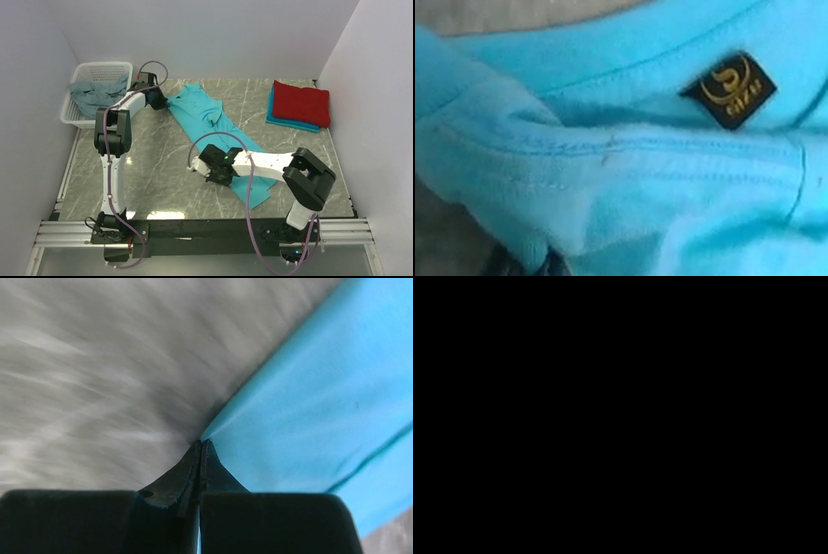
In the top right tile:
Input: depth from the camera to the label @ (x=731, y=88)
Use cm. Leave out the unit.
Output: 16.5
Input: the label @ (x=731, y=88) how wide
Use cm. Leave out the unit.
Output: 1.7
